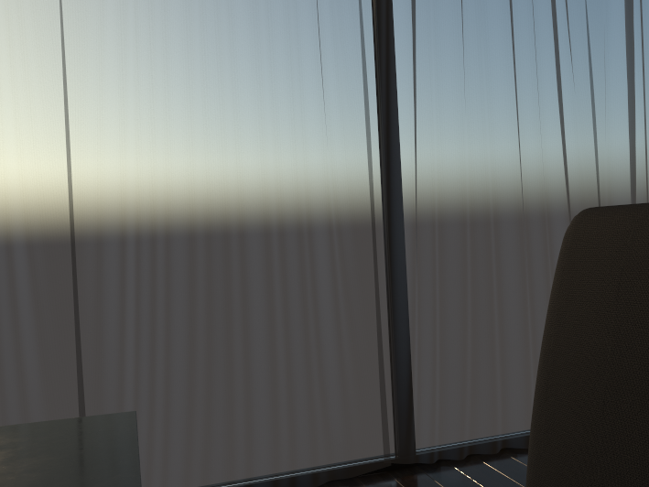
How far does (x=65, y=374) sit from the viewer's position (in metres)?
2.78

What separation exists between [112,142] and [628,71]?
2.24m

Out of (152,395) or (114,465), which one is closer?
(114,465)

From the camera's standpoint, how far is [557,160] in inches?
134

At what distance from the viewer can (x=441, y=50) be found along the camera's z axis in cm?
328

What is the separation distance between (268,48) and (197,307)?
1000 millimetres

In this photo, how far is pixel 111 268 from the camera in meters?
2.82

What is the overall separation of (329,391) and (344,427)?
0.15 m

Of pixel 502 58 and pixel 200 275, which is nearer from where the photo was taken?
pixel 200 275

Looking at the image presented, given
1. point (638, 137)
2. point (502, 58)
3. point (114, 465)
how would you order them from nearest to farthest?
point (114, 465) → point (502, 58) → point (638, 137)

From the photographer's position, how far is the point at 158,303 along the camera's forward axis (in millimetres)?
2877

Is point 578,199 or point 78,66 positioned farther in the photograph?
point 578,199

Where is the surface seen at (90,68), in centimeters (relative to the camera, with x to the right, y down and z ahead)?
(-80, -60, 281)

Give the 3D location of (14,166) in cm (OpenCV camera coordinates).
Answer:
(-102, -26, 273)

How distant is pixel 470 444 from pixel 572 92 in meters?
1.57

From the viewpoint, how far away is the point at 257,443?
3.01m

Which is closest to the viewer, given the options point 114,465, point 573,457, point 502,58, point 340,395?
point 573,457

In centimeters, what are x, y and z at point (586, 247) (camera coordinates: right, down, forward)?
(24, 0, 71)

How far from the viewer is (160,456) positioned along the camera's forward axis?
114 inches

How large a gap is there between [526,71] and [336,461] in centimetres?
180

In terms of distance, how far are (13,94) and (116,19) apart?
16.6 inches

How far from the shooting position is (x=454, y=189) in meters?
3.25

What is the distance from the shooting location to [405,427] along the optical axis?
3174mm
